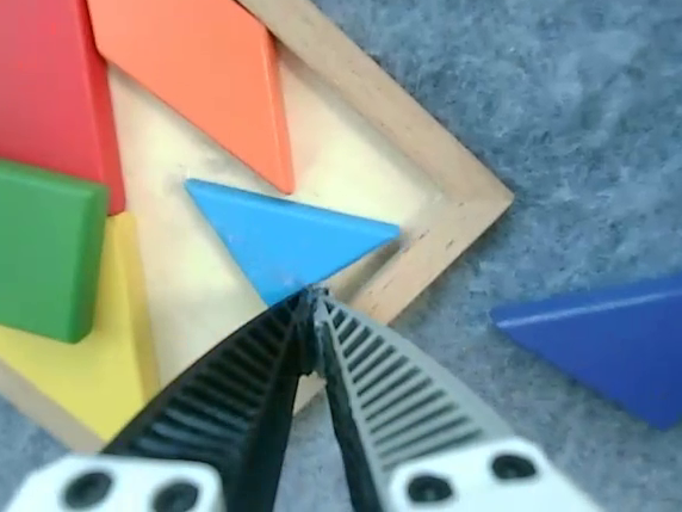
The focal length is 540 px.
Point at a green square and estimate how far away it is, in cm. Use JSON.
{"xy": [26, 239], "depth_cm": 11.1}
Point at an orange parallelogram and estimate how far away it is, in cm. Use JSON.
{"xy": [188, 59], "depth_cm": 10.7}
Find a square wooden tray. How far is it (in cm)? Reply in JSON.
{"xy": [440, 178], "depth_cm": 11.1}
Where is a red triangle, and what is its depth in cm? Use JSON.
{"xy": [26, 59], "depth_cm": 11.0}
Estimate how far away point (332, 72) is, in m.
0.107
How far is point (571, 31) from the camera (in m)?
0.108
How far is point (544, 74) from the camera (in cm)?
11.1
